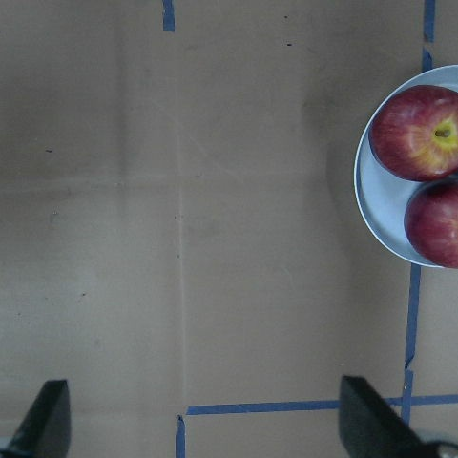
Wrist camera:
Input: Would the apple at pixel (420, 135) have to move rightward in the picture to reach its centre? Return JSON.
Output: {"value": "no"}
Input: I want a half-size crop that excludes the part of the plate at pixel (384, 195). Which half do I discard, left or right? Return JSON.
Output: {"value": "right"}
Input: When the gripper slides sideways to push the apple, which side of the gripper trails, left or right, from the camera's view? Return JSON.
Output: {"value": "left"}
